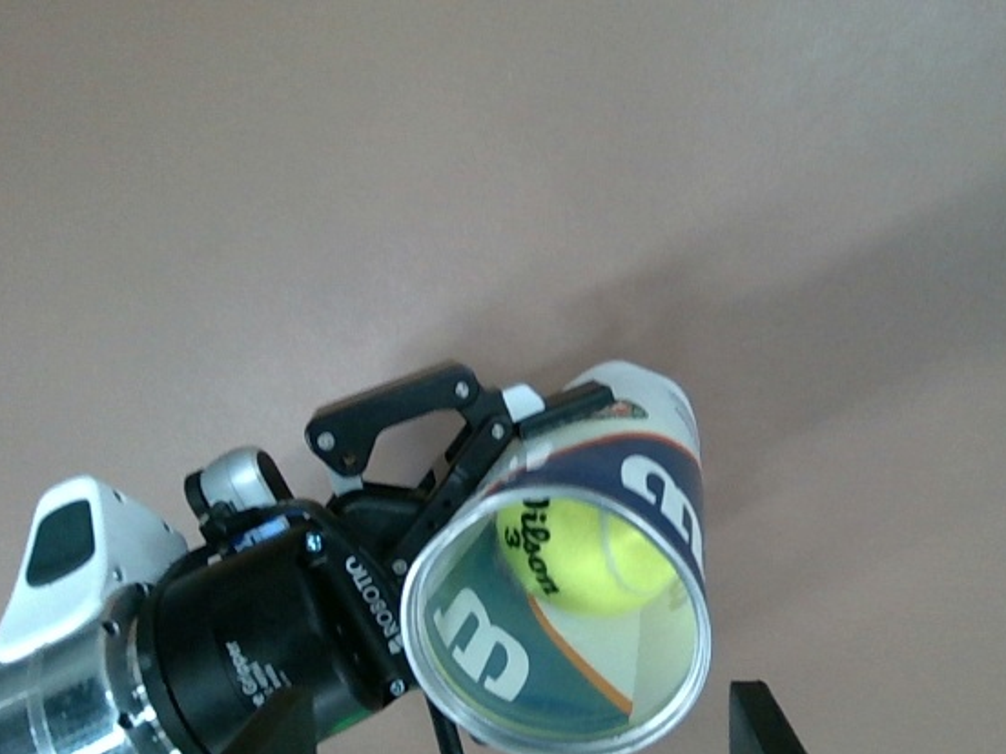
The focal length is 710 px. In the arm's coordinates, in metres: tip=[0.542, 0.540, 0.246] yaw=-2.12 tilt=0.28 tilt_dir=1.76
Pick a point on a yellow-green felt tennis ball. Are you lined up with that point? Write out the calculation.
Yellow-green felt tennis ball: pixel (593, 554)
Spot straight below the gripper: (578, 560)
Error right in the picture ≈ 0.004 m
Error up in the picture ≈ 0.003 m
Picture right, in the arm's axes = (cos(yaw), sin(yaw)) = (cos(-2.12), sin(-2.12)) = (-0.522, -0.853)
Picture up, in the arm's axes = (-sin(yaw), cos(yaw)) = (0.853, -0.522)
Move = error right · picture right + error up · picture up = 0.004 · (-0.522, -0.853) + 0.003 · (0.853, -0.522) = (0.000, -0.005) m
New position = tip + move = (0.542, 0.540) + (0.000, -0.005) = (0.542, 0.535) m
Distance to move = √(0.000² + (-0.005)²) = 0.005 m
Lined up (within 0.02 m)? 0.005 < 0.02, so yes
